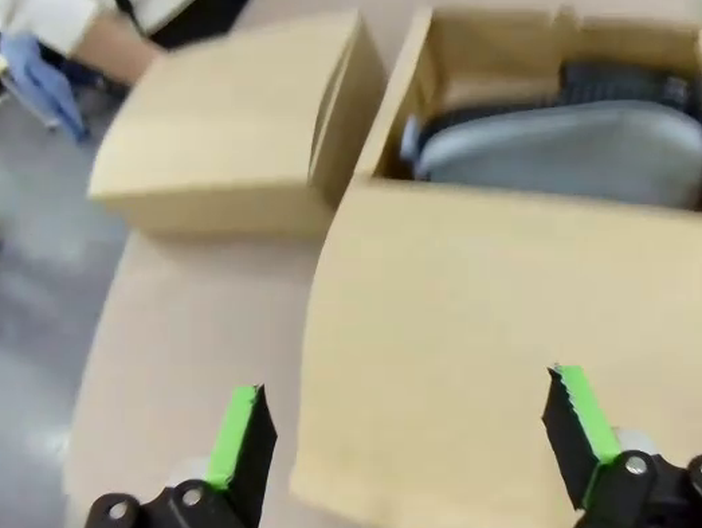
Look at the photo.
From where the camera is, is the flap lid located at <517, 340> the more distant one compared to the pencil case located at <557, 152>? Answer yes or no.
No

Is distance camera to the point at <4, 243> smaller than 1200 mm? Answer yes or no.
No

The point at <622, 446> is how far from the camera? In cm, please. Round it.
9 cm

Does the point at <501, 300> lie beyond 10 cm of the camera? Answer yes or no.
Yes

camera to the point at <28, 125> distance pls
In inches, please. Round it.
109 in

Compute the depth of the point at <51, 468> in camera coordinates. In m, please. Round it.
1.45 m

